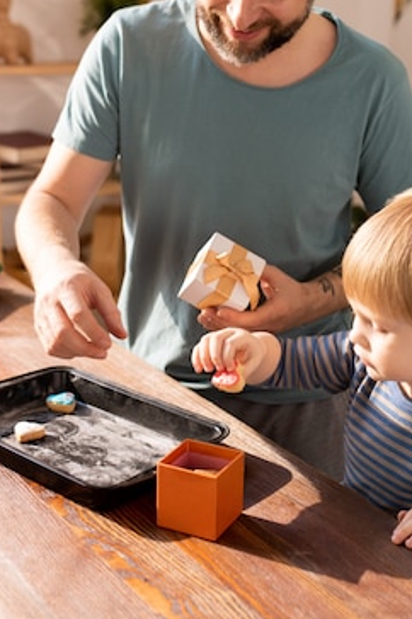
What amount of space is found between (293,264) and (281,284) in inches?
7.1

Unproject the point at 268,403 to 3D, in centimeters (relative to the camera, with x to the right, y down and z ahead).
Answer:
(11, 17, 174)

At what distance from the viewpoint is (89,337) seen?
4.48ft

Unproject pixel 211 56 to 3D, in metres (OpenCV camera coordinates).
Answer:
(0.01, -0.43, 1.66)

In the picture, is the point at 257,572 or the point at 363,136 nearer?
the point at 257,572

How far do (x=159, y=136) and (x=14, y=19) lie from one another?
2.27 meters

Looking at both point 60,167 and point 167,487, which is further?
point 60,167

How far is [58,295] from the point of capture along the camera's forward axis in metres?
1.39

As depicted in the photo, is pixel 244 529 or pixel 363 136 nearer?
pixel 244 529

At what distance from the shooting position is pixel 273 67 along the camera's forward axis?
1.67 metres

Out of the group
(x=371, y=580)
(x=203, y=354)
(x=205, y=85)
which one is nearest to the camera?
(x=371, y=580)

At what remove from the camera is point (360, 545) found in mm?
1173

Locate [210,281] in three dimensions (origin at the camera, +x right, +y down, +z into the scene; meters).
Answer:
(0.01, -0.04, 1.41)

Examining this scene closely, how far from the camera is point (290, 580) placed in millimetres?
1099

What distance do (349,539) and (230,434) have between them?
0.99ft

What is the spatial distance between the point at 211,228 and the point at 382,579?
753 millimetres

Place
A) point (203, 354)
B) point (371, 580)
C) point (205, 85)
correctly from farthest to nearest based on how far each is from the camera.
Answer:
point (205, 85) > point (203, 354) > point (371, 580)

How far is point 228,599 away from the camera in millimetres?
1069

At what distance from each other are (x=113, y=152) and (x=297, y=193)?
34 cm

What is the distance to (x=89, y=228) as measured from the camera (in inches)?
162

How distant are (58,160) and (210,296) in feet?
1.57

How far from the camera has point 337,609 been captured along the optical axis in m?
1.05

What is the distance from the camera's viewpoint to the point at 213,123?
1.66 m
